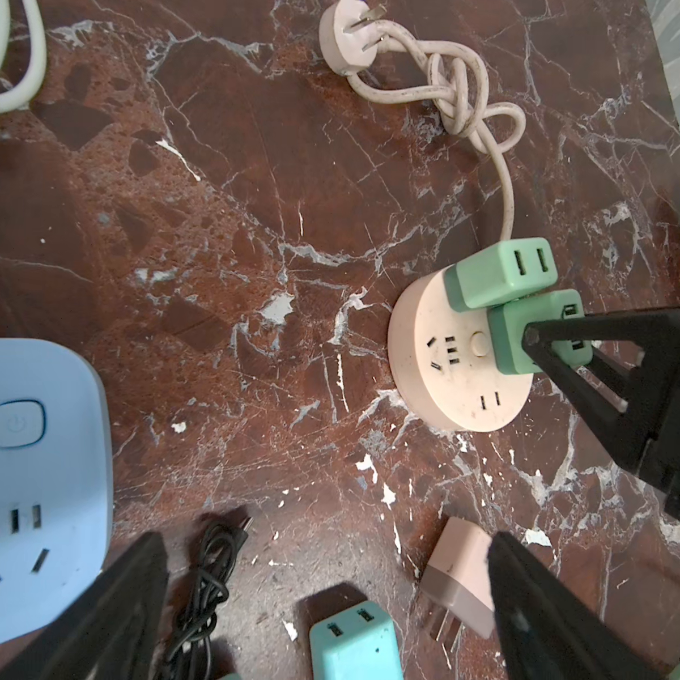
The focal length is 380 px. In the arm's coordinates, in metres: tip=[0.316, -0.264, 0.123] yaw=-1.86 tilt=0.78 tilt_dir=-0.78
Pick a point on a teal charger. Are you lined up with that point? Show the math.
Teal charger: pixel (352, 641)
Spot straight below the gripper: (232, 489)
Offset right in the picture ≈ 0.056 m
Offset up in the picture ≈ -0.066 m
Picture right, in the arm's axes = (cos(yaw), sin(yaw)) = (cos(-1.86), sin(-1.86)) = (-0.285, -0.958)
Picture up, in the arm's axes = (-sin(yaw), cos(yaw)) = (0.958, -0.285)
Move = offset right · picture right + offset up · picture up = 0.056 · (-0.285, -0.958) + (-0.066) · (0.958, -0.285) = (-0.079, -0.035) m
New position = tip + move = (0.316, -0.264) + (-0.079, -0.035) = (0.237, -0.299) m
Length of the move = √((-0.079)² + (-0.035)²) = 0.086 m
Lined up (within 0.02 m)? 0.086 ≥ 0.02, so no
